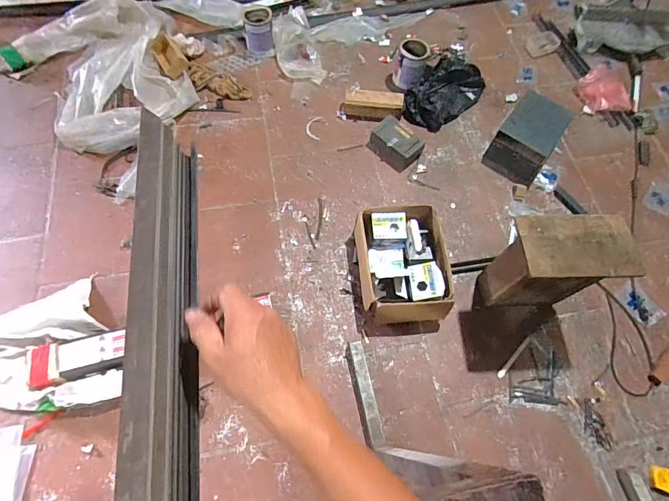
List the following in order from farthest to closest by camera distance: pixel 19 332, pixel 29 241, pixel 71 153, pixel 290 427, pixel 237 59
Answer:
1. pixel 237 59
2. pixel 71 153
3. pixel 29 241
4. pixel 19 332
5. pixel 290 427

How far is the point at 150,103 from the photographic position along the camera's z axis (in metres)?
1.596

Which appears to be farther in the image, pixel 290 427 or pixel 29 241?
pixel 29 241

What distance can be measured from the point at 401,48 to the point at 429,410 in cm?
138.9

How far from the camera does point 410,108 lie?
5.419 ft

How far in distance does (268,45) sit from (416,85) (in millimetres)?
663

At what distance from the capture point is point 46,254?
1.406m

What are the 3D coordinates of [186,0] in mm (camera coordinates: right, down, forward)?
(-681, -1152, 1860)

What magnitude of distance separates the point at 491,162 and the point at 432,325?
70.7cm

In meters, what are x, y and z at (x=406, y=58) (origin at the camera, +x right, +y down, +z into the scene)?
(0.295, -0.791, 1.661)

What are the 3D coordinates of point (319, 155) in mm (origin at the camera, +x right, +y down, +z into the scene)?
(-59, -374, 1588)

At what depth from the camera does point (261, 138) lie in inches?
63.50

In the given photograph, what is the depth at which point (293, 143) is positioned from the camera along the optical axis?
1.612 meters

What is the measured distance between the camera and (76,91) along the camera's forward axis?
166.6 cm

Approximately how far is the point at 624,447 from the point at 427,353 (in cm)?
61.9

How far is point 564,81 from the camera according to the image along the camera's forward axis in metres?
1.784

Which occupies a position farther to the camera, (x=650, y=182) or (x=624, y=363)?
(x=650, y=182)

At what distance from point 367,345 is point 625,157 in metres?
1.283

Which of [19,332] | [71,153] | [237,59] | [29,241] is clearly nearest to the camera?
[19,332]

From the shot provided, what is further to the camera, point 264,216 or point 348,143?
point 348,143

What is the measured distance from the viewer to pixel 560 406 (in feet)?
4.023

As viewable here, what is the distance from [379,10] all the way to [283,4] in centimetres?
45.1

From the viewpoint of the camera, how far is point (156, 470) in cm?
34.7
